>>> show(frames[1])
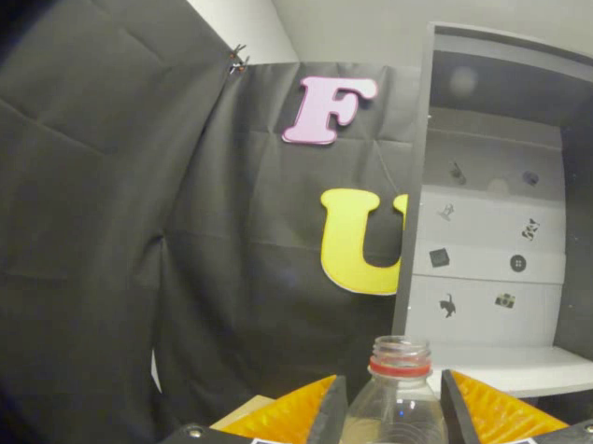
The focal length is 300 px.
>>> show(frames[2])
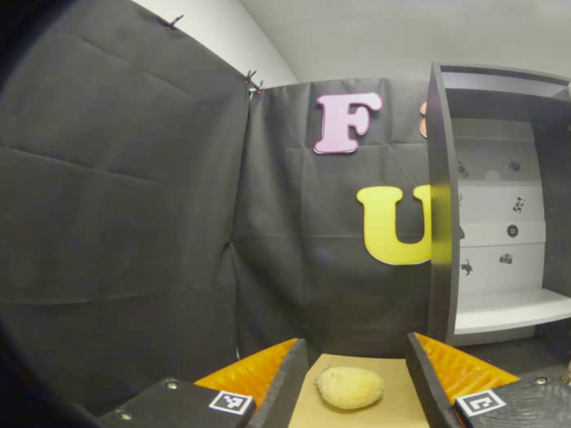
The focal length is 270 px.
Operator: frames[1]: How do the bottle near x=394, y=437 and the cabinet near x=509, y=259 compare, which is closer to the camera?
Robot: When the bottle near x=394, y=437 and the cabinet near x=509, y=259 are compared by distance to the camera, the closer is the bottle.
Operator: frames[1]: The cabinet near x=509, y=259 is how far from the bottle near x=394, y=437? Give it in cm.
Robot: As the crow flies, the bottle near x=394, y=437 to the cabinet near x=509, y=259 is 59.3cm.
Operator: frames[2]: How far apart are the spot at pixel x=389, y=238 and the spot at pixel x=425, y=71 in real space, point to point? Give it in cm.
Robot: The 3D distance between the spot at pixel x=389, y=238 and the spot at pixel x=425, y=71 comes to 259.5cm.
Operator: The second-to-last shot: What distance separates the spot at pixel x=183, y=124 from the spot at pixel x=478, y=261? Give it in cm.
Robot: The spot at pixel x=183, y=124 and the spot at pixel x=478, y=261 are 107.2cm apart.
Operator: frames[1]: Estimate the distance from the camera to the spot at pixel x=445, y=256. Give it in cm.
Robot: The depth of the spot at pixel x=445, y=256 is 56.9cm.
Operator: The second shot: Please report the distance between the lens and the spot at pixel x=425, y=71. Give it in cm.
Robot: In camera coordinates, the spot at pixel x=425, y=71 has a depth of 219.5cm.
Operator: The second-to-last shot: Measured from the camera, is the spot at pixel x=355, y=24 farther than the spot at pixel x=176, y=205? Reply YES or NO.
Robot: YES
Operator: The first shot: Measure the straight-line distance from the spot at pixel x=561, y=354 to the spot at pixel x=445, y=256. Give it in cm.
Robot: The segment joining the spot at pixel x=561, y=354 and the spot at pixel x=445, y=256 has a length of 35.8cm.
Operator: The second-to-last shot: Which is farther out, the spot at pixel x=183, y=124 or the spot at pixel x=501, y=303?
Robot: In terms of distance to the camera, between the spot at pixel x=183, y=124 and the spot at pixel x=501, y=303 the larger belongs to the spot at pixel x=183, y=124.
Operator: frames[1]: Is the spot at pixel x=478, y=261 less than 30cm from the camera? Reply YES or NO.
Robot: NO
